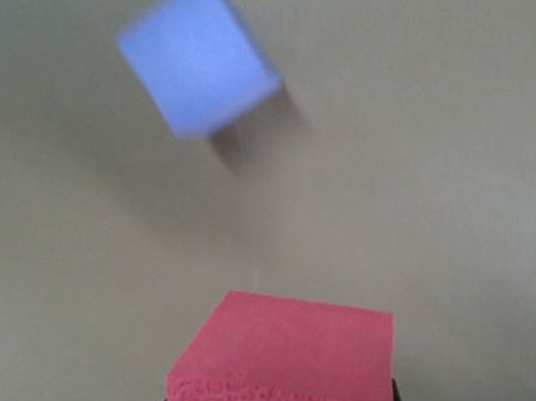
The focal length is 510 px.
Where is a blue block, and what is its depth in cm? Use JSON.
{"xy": [191, 50], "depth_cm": 26.9}
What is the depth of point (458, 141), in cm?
32.7
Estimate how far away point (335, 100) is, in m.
0.328
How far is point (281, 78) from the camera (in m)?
0.327
